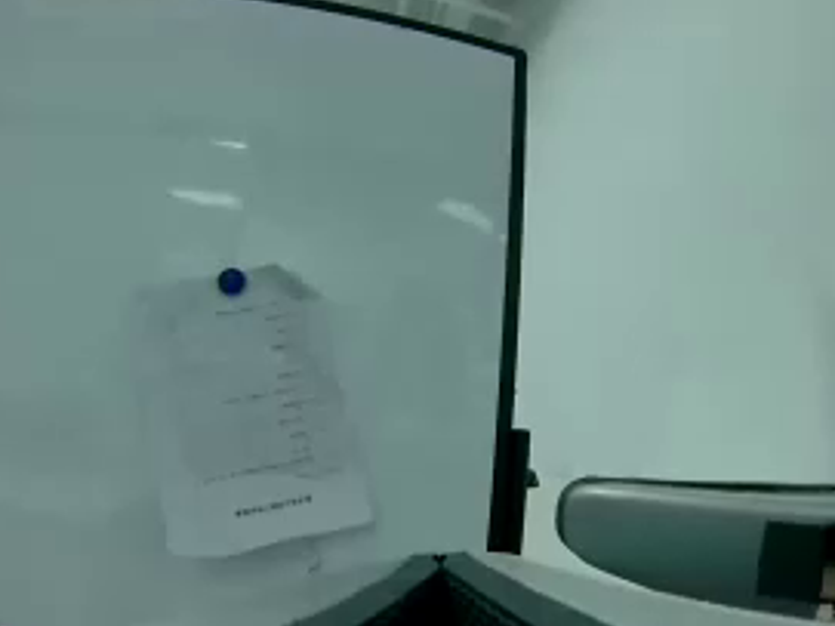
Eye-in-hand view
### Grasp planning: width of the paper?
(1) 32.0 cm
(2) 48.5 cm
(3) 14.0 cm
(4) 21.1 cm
4

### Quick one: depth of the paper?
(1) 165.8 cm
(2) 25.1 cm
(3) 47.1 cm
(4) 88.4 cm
3

